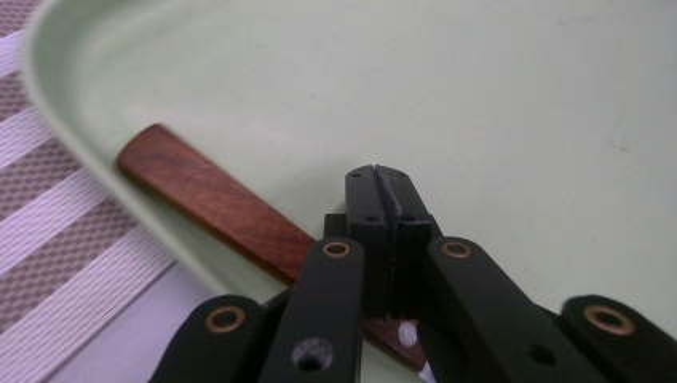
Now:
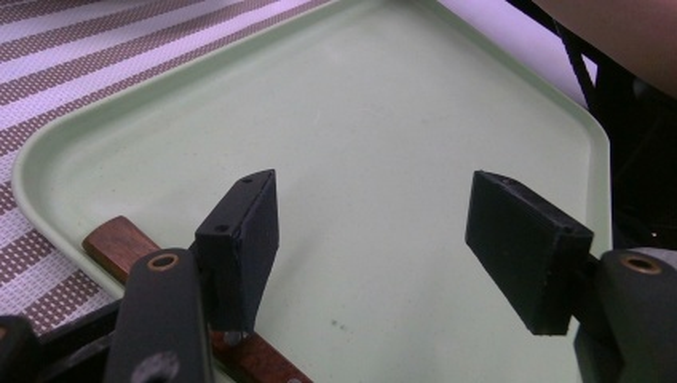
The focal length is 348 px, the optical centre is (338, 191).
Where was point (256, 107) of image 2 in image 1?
out of view
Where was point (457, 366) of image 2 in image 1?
hidden
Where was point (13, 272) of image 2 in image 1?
[35, 189]
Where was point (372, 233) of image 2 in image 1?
[487, 174]
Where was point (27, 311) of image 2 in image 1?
[55, 242]
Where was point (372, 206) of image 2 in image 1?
[489, 137]
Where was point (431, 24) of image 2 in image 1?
out of view
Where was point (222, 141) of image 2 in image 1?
[296, 30]
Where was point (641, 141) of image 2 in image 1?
out of view
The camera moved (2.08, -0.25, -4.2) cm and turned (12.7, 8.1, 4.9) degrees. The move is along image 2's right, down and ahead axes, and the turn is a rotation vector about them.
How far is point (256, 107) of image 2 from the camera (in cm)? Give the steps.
In image 1: out of view, so can't triangulate
Estimated depth ≈ 19.7 cm
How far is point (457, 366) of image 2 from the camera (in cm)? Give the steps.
In image 1: hidden, so can't triangulate
Estimated depth ≈ 15.7 cm
